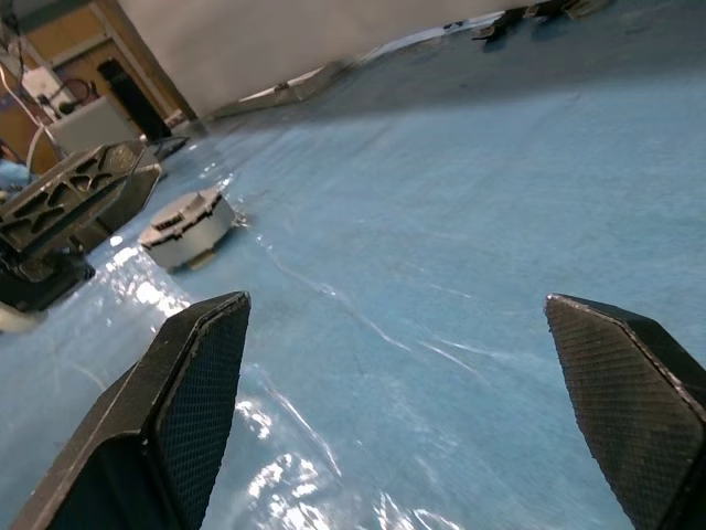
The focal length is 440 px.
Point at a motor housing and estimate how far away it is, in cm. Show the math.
Location: (188, 226)
Endpoints: (148, 254), (227, 203)
Apparent span = √((227 − 148)² + (254 − 203)²) = 94 px
True span ≈ 8.5 cm
Depth = focal length × true span / apparent span = 440 × 8.5 / 94 = 39.8 cm
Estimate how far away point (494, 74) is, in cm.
42.1
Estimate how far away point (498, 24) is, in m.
0.500
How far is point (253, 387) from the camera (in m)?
0.231
